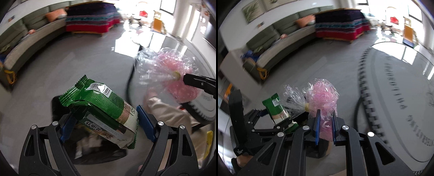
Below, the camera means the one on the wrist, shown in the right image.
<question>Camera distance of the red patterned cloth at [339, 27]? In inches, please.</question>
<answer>It's about 42.2 in away.</answer>
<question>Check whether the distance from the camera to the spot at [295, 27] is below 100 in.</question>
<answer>yes</answer>
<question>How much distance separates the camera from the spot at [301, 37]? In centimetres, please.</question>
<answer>About 130.4 cm from the camera.</answer>
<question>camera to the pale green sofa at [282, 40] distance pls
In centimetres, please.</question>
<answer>Depth: 111.3 cm.</answer>
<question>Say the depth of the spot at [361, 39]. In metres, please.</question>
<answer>1.338 m from the camera.</answer>
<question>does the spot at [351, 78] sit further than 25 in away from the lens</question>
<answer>yes</answer>
